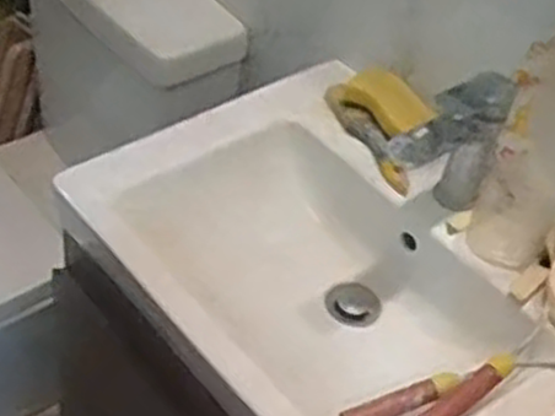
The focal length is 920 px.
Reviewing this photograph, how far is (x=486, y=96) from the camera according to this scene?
39.29 inches

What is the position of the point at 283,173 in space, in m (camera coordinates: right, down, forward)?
(0.005, -0.040, 1.123)

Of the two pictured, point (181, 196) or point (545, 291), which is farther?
point (181, 196)

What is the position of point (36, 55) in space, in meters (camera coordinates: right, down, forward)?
(-0.457, -0.287, 1.753)

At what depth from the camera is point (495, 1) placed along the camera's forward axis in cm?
134.8

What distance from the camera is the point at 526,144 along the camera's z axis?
3.381ft

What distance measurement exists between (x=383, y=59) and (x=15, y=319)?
0.719 m

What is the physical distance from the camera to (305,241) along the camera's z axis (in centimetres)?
109.6

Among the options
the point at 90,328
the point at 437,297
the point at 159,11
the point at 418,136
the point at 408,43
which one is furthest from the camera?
the point at 90,328

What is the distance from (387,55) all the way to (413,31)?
0.148 ft

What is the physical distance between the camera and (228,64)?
140.4 centimetres

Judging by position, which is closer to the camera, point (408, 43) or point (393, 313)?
point (393, 313)

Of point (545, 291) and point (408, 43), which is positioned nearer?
point (545, 291)

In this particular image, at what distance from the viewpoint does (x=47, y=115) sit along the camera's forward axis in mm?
1798

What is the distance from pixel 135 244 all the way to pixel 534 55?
466 millimetres

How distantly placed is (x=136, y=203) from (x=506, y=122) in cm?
41.4

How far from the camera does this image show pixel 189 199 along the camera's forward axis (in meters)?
1.084

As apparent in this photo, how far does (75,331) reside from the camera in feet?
5.338

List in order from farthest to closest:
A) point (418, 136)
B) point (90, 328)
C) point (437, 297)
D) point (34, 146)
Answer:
point (34, 146) > point (90, 328) > point (437, 297) > point (418, 136)

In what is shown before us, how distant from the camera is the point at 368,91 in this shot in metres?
1.159

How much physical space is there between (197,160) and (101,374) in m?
0.736

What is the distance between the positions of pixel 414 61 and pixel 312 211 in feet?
1.075

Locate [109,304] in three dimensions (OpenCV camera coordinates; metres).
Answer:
(-0.299, 0.172, 1.618)
